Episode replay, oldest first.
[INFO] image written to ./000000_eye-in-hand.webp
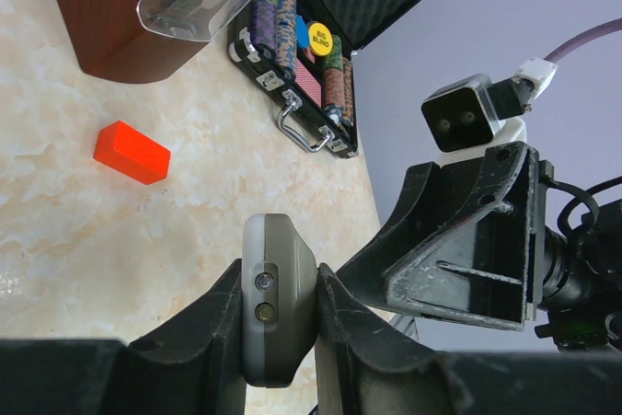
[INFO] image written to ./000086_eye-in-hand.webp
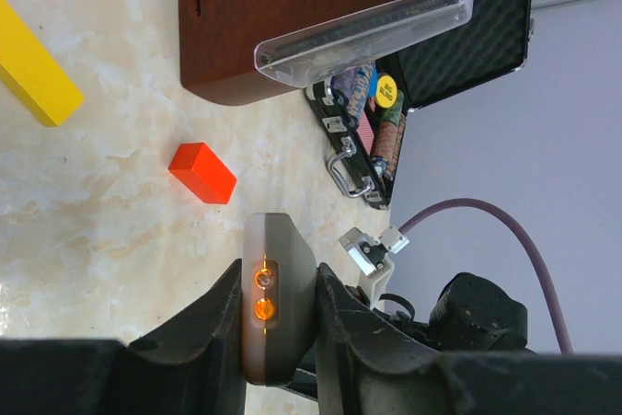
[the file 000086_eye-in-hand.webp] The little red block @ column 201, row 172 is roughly 1.3 inches across.
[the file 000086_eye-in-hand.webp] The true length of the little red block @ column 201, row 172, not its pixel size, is 2.2 inches.
